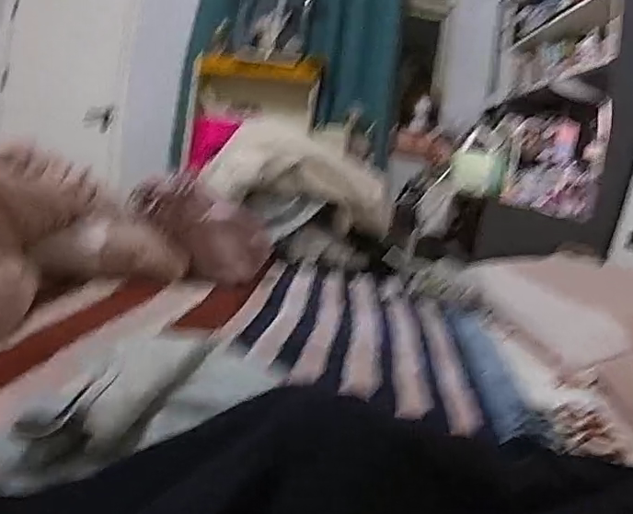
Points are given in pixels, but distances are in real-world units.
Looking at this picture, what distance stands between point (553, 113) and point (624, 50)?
797 mm

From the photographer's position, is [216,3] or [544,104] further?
[216,3]

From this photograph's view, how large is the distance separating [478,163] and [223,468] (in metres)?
1.867

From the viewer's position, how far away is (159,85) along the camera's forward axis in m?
3.083

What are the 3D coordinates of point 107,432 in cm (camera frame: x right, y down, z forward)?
(-14.9, 11.9, 36.6)

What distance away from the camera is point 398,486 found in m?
0.370

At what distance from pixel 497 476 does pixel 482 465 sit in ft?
0.067

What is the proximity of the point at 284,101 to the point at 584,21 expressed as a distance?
5.215 ft

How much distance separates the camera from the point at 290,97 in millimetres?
2921

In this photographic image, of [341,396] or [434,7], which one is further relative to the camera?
[434,7]

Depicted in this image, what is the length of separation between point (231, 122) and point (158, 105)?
0.557 metres

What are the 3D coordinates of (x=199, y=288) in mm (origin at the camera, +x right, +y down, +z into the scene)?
(-231, 58, 1101)

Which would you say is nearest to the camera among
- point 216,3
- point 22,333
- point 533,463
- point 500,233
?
point 533,463

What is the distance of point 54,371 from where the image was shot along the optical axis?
601 millimetres

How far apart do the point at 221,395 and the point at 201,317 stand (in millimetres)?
520

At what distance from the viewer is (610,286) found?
1.146 meters

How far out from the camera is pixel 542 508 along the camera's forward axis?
442mm

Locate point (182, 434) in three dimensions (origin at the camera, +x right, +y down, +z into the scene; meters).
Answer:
(-0.091, 0.118, 0.359)

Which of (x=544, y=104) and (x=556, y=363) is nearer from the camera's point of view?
(x=556, y=363)

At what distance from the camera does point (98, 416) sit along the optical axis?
0.368 m

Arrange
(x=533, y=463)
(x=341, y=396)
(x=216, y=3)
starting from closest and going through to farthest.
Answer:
(x=341, y=396) → (x=533, y=463) → (x=216, y=3)

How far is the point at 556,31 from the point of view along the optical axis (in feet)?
6.814

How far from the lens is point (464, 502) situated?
414 mm
